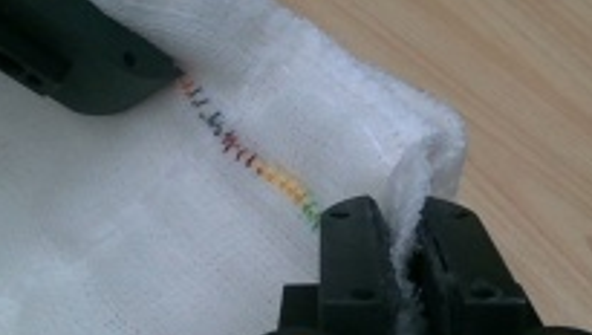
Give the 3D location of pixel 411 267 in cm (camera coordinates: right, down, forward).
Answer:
(1.7, 1.5, 9.0)

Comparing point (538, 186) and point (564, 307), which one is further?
point (538, 186)

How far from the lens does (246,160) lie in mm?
111

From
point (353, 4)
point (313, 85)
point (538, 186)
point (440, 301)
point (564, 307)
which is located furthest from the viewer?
point (353, 4)

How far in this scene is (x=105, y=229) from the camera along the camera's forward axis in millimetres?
127

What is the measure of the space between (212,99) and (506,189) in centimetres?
11.0

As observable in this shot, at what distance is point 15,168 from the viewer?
0.469 feet

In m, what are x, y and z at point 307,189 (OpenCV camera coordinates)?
(0.002, 0.004, 0.102)

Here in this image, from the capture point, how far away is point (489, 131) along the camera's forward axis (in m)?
0.203

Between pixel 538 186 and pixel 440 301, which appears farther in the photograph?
pixel 538 186

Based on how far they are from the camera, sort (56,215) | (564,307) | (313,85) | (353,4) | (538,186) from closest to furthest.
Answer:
(313,85) → (56,215) → (564,307) → (538,186) → (353,4)

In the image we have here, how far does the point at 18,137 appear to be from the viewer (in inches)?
5.59

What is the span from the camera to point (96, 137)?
13.3 centimetres

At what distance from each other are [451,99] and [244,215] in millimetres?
121

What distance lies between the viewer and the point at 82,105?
0.119m

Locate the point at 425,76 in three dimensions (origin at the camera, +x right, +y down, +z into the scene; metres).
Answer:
(0.045, -0.031, 0.214)

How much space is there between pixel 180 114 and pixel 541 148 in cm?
12.9

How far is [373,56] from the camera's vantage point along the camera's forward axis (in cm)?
21.8

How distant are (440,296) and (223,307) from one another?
1.74 inches

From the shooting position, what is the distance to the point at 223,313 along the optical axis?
0.351 feet

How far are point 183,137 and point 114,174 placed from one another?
0.060 feet

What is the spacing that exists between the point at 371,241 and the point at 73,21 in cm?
7.7

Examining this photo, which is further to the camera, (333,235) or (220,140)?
(220,140)
